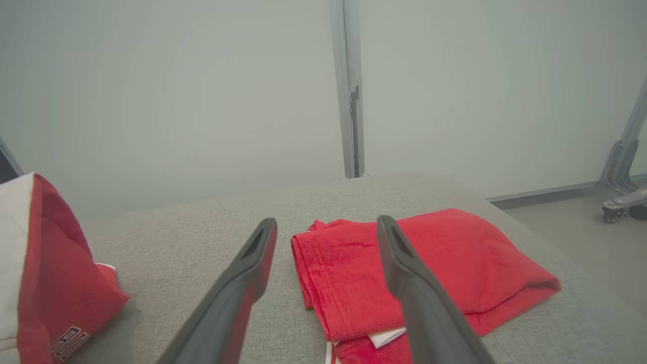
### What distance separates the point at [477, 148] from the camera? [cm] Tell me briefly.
The point at [477, 148] appears at a camera distance of 80.7 centimeters.

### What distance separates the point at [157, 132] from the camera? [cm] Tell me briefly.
The point at [157, 132] appears at a camera distance of 69.5 centimeters.

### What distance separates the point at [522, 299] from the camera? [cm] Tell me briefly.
The point at [522, 299] appears at a camera distance of 20.4 centimeters.

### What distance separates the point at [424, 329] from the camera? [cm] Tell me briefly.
The point at [424, 329] appears at a camera distance of 6.4 centimeters.

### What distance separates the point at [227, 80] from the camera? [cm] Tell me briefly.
The point at [227, 80] appears at a camera distance of 65.0 centimeters.

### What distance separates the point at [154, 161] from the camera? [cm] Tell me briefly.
The point at [154, 161] appears at a camera distance of 73.2 centimeters.

